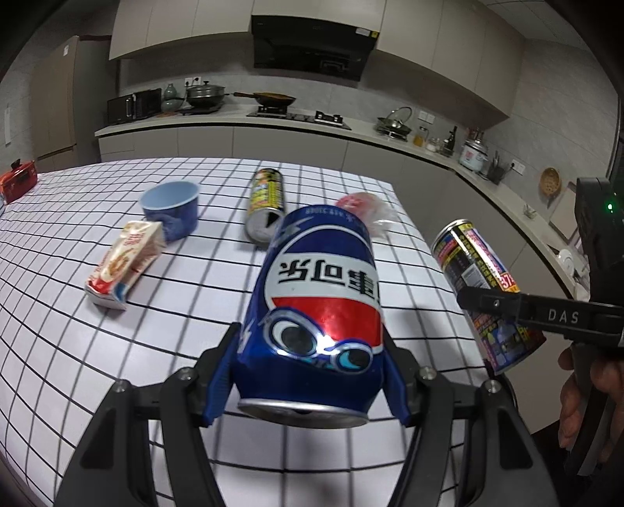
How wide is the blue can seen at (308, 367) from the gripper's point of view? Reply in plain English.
Just about 5.5 centimeters.
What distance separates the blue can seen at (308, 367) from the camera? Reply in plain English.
About 7.3 centimeters.
